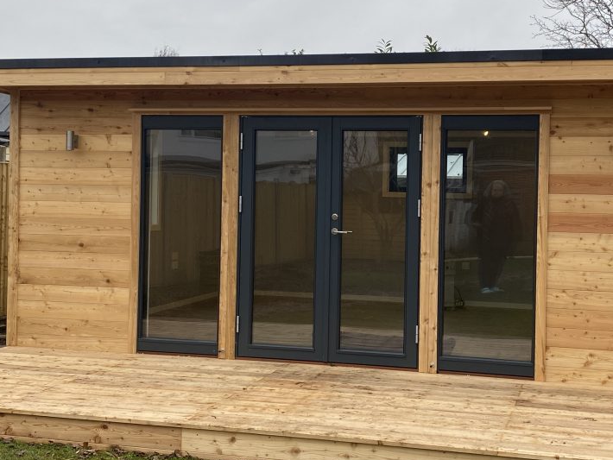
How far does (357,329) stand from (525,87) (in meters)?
2.08

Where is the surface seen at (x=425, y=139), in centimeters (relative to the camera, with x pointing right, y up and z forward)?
(84, 64, 589)

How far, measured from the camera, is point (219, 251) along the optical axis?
20.9 ft

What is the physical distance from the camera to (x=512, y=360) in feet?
19.0

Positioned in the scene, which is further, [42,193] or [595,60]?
[42,193]

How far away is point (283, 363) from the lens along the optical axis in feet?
20.3

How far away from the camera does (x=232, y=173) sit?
6310 mm

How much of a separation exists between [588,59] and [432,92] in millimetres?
1103

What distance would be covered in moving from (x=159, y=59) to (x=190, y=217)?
3.97 ft

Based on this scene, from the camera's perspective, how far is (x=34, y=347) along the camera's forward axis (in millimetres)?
6819

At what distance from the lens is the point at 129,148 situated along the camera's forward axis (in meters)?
6.51

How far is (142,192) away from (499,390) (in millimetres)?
3036

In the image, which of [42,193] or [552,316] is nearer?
[552,316]

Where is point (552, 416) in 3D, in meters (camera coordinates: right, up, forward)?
(1.41, -1.06, 4.79)

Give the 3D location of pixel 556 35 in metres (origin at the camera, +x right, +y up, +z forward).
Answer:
(4.77, 3.71, 15.75)

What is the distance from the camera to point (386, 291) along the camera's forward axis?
600cm

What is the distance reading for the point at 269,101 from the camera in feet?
20.3

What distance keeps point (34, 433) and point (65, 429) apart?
0.67ft

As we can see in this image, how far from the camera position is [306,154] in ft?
20.1

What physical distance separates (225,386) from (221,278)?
1.09m

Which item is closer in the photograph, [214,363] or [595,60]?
[595,60]
